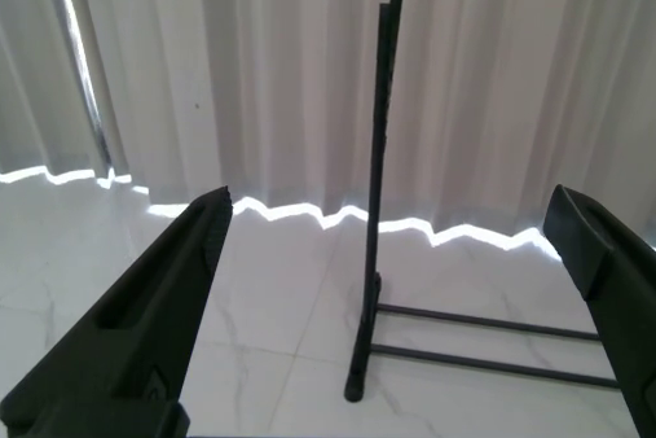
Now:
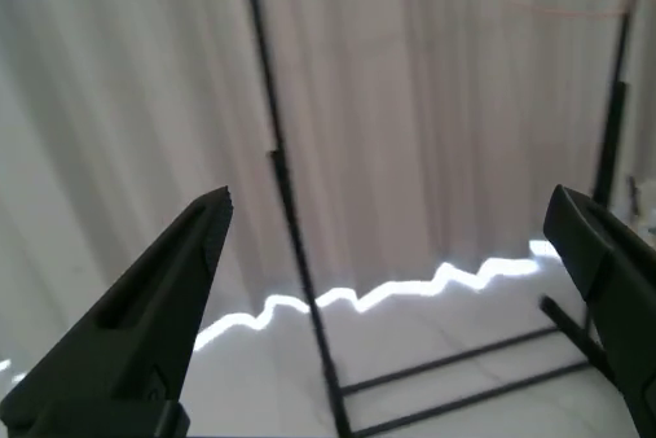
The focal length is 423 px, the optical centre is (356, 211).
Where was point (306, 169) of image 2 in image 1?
[421, 80]
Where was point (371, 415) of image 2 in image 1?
[396, 338]
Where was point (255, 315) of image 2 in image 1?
[325, 213]
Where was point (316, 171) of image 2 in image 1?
[431, 86]
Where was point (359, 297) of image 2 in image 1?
[435, 231]
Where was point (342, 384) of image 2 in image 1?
[381, 300]
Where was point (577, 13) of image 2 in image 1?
out of view
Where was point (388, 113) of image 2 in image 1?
[531, 42]
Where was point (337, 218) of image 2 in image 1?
[436, 143]
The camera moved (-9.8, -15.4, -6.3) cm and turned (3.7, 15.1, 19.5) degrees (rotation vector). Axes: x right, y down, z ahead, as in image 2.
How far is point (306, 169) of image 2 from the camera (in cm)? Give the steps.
In image 1: (421, 80)
Lens distortion: small
With the camera's turn undone = (421, 80) rotated by (-3.7, -15.1, -19.5) degrees = (268, 113)
Shift in y = 113 − 169 = -56 px
Pixels from centre = 113 − 211 = -98 px
Depth = (focal length × move down − pixels from centre × move ahead) ÷ shift = (423 × (-15.4) − (-98) × (-6.3)) ÷ (-56) = (-6514.2 − 617.4) ÷ (-56) = -7131.6 ÷ (-56) = 127.4 cm
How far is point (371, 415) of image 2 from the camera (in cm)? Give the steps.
In image 1: (396, 338)
Lens distortion: small
With the camera's turn undone = (396, 338) rotated by (-3.7, -15.1, -19.5) degrees = (331, 365)
Shift in y = 365 − 415 = -50 px
Pixels from centre = 365 − 211 = 154 px
Depth = (focal length × move down − pixels from centre × move ahead) ÷ shift = (423 × (-15.4) − 154 × (-6.3)) ÷ (-50) = (-6514.2 − (-970.2)) ÷ (-50) = -5544 ÷ (-50) = 110.9 cm
